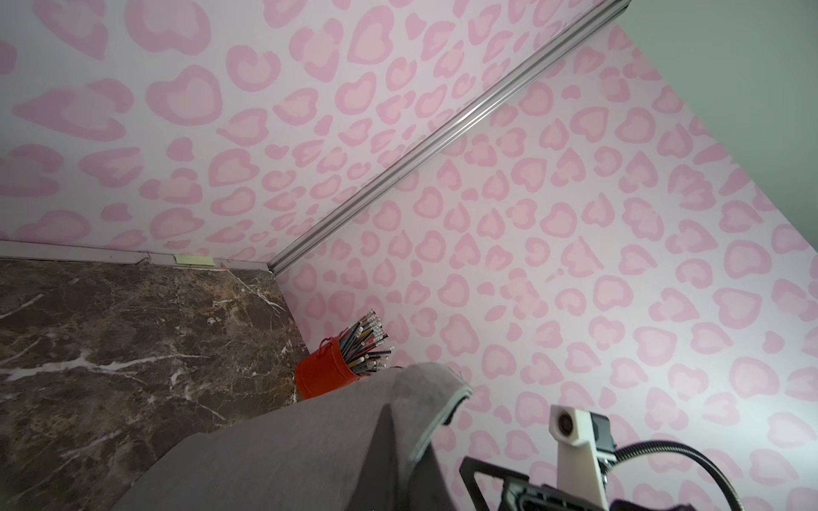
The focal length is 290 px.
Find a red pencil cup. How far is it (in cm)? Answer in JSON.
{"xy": [322, 371], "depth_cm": 55.7}
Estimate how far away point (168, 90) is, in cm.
29.8
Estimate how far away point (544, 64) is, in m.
0.620
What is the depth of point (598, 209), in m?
0.605
